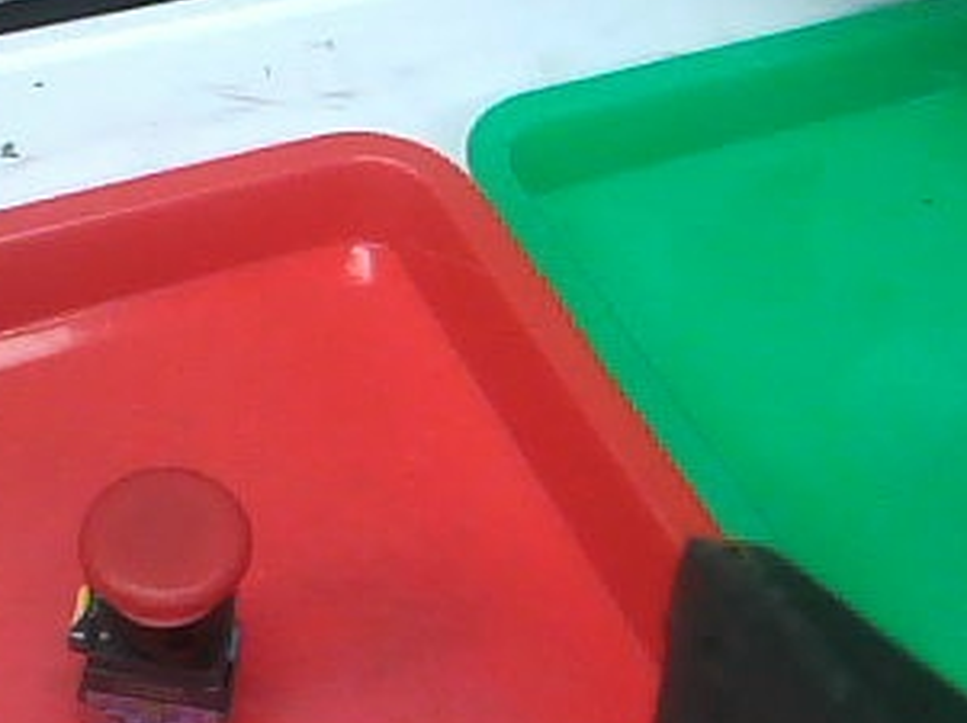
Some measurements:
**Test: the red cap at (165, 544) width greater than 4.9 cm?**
nope

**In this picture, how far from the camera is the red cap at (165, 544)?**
34.6 cm

